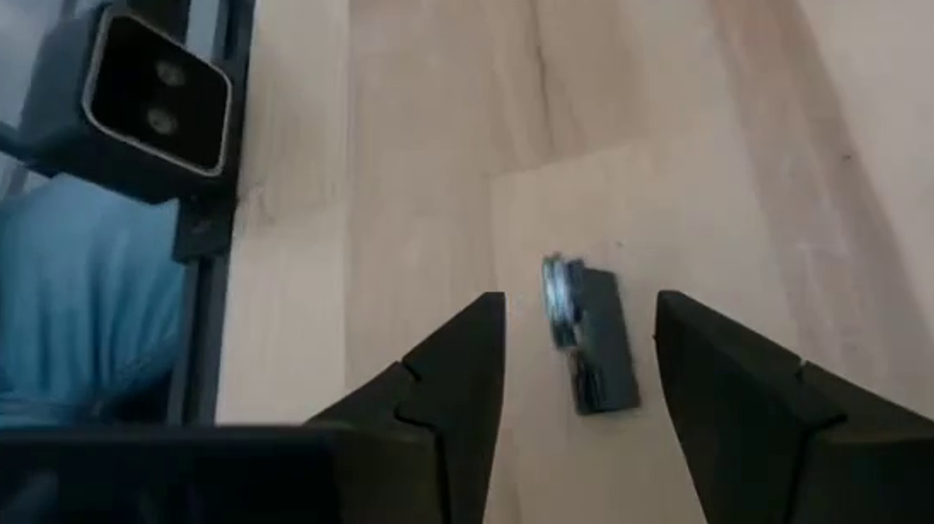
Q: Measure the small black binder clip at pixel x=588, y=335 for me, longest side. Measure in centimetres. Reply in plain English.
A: I'd put the small black binder clip at pixel x=588, y=335 at 3.5 cm.
